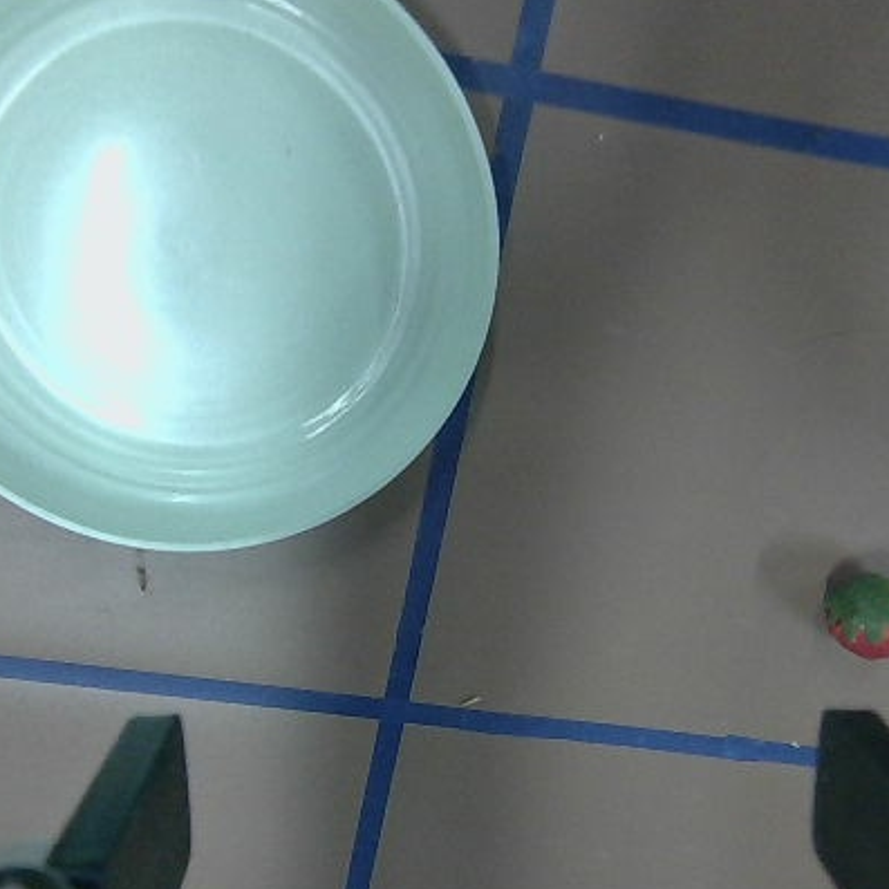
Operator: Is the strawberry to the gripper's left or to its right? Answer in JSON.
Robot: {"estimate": "right"}
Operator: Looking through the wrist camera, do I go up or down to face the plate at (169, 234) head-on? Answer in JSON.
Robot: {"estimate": "up"}
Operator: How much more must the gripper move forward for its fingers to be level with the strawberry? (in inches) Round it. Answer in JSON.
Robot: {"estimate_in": 8}
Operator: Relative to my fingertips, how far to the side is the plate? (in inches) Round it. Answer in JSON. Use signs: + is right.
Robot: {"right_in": -4}
